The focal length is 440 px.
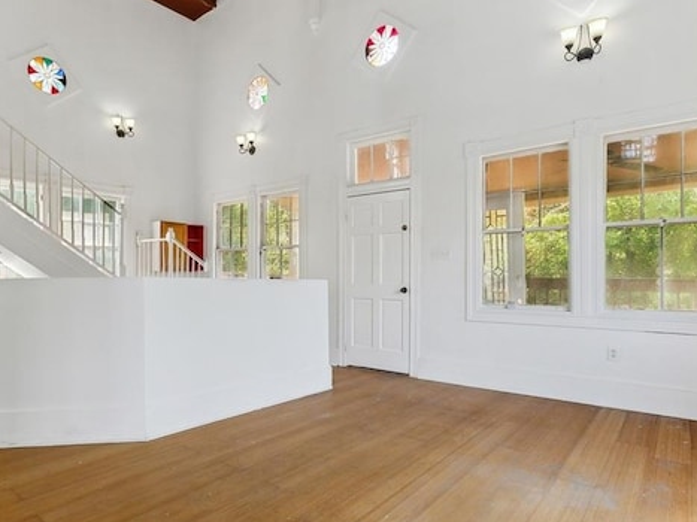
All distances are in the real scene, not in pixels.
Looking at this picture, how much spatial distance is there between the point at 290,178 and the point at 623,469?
485 cm

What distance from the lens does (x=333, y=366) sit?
548 centimetres

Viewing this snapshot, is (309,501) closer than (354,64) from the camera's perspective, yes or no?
Yes

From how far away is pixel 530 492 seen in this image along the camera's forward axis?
229cm

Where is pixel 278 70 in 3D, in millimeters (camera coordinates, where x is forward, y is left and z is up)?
(6273, 1020, 2713)

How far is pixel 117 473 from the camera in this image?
93.2 inches

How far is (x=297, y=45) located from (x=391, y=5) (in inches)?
58.1

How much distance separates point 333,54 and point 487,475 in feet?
16.8

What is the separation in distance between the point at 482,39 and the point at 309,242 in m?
3.05

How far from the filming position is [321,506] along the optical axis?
2.09 metres

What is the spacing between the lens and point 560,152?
426 centimetres

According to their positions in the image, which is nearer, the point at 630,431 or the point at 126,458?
the point at 126,458

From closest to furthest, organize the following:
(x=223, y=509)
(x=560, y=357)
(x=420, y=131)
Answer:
(x=223, y=509), (x=560, y=357), (x=420, y=131)

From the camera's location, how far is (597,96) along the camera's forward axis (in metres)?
4.00

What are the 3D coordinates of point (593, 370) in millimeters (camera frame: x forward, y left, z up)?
(3951, -2122, -962)

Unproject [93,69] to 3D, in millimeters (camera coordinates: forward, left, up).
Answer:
(6185, 3703, 2770)

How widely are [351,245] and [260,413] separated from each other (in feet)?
8.45

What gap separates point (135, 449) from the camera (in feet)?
8.87

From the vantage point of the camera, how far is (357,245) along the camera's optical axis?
545 cm

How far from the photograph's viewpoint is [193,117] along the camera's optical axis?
24.2 feet

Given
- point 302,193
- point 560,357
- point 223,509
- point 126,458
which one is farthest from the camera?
point 302,193

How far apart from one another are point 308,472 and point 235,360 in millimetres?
1303

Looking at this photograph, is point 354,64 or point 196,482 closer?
point 196,482
